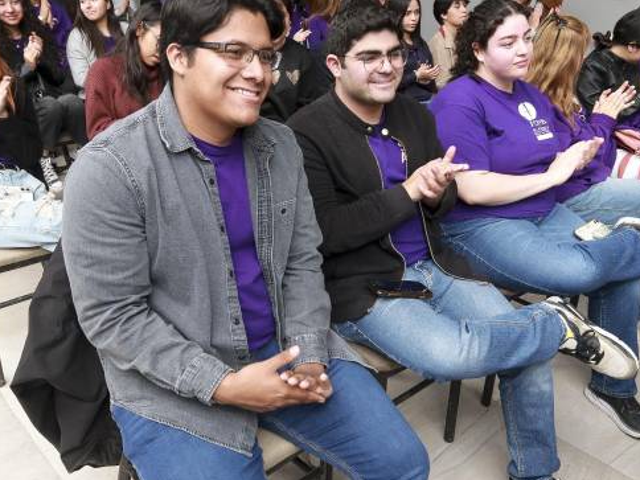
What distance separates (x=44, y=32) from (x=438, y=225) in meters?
3.18

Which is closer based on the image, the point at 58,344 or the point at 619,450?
the point at 58,344

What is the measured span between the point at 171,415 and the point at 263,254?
395 mm

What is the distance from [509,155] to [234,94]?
1165 mm

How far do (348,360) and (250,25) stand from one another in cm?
81

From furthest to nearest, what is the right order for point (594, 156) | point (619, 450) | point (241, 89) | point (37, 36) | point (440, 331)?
point (37, 36) → point (594, 156) → point (619, 450) → point (440, 331) → point (241, 89)

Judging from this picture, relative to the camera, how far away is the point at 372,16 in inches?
64.6

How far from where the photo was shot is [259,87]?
124cm

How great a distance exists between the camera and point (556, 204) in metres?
2.21

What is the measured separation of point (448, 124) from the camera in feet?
6.40

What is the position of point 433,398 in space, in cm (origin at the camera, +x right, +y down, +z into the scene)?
(42, 59, 218)

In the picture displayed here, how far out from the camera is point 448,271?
178 cm

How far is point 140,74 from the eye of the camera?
2615mm

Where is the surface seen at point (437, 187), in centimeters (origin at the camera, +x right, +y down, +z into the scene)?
(32, -15, 160)

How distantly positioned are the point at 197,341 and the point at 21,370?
1.38 feet

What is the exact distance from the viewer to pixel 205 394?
1187 mm

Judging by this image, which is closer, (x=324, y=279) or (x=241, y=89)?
(x=241, y=89)

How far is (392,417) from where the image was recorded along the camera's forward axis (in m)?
1.33

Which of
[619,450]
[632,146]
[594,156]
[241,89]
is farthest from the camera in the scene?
[632,146]

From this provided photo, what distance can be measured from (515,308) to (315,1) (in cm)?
443

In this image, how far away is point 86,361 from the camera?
4.50ft

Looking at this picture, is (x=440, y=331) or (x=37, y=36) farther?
(x=37, y=36)

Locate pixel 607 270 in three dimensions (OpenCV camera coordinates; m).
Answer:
(0.91, 0.09, 1.82)
